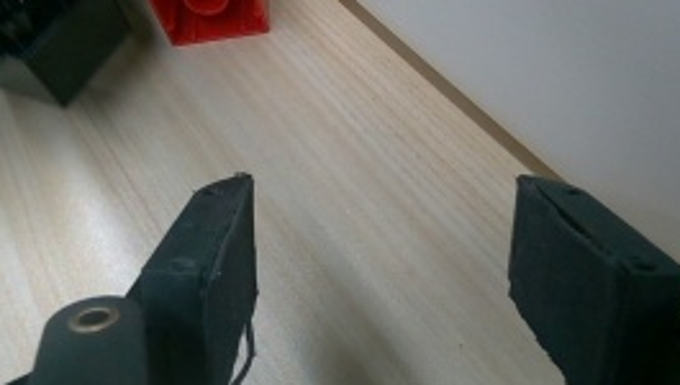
**Is the separation between the point at [88, 288] and the camera under 200 millimetres? True or false?**
true

**Is the separation between the point at [660, 29] and the camera under 180 millimetres? True or false?**
true

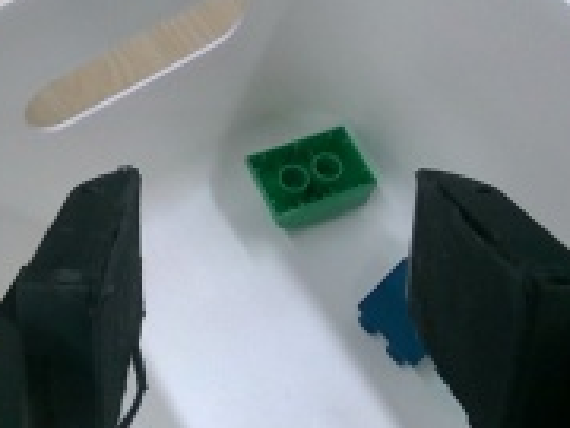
**Is the separation between the point at [451, 11] and the camera under 400 millimetres? True or false?**
true

**Is the separation between the point at [311, 141] and the camera under 200 millimetres? True or false?**
false

